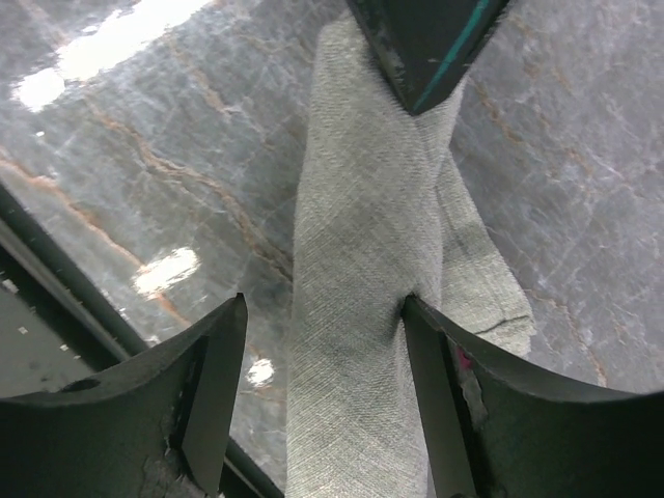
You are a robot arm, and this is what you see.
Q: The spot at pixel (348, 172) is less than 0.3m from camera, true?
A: Yes
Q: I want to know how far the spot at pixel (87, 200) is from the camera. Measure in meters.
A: Roughly 0.136m
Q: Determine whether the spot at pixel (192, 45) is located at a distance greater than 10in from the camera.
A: No
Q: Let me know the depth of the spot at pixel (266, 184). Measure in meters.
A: Roughly 0.142m
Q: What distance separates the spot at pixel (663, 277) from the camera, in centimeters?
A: Roughly 18.0cm
